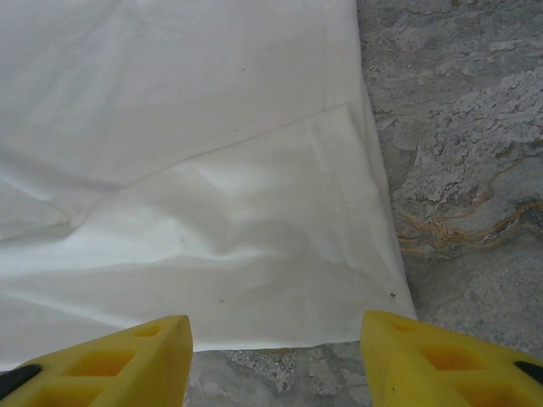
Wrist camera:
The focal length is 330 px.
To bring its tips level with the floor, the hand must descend 6.9 cm.
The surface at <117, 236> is 1.6 cm above the floor.
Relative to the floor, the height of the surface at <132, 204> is 1.8 cm.
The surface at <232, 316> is 0.0 cm above the floor.
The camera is 16.4 cm above the floor.
